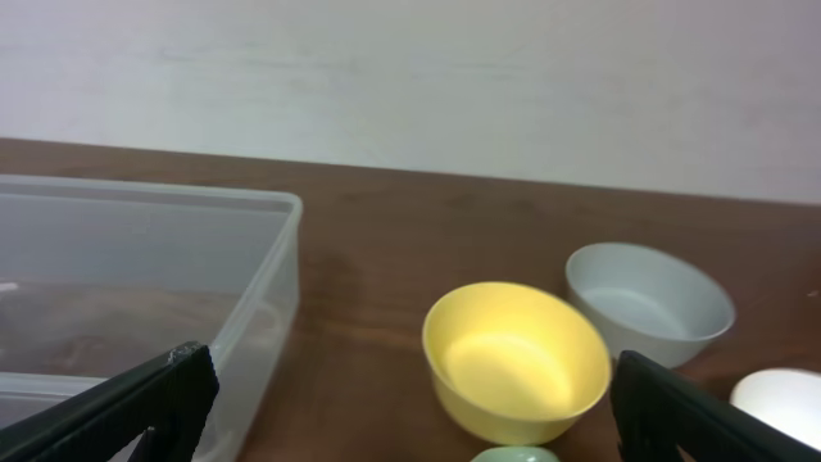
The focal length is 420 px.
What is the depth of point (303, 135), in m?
0.60
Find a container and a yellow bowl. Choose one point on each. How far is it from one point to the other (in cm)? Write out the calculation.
Container: at (660, 309), depth ≈ 36.8 cm
Yellow bowl: at (517, 354), depth ≈ 31.7 cm
Gap in the image plane ≈ 14.3 cm
Depth gap = 36.8 − 31.7 = 5.1 cm
Total distance = √(gap in the image plane² + depth gap²) = √(14.3² + 5.1²) = 15.2 cm
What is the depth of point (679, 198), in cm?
57.0
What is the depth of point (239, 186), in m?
0.54
